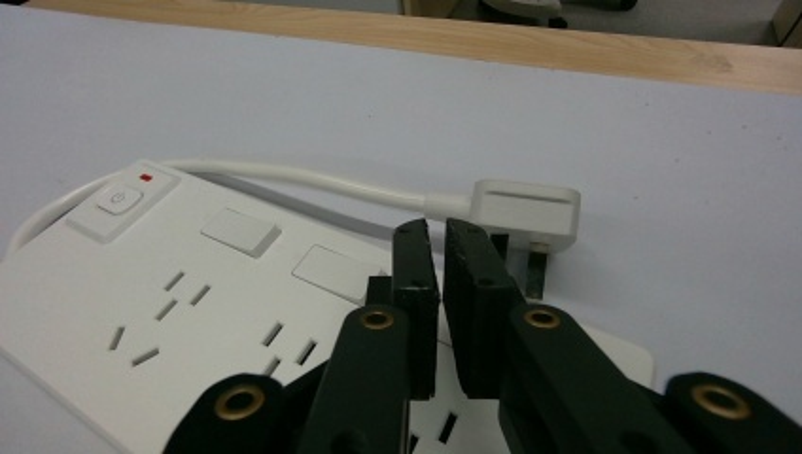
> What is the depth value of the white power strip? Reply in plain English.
Along the camera's viewing axis, the white power strip is 0.137 meters out.
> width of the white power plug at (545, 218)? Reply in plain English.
The width of the white power plug at (545, 218) is 0.022 meters.
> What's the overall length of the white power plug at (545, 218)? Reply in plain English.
The span of the white power plug at (545, 218) along its longest direction is 0.034 meters.
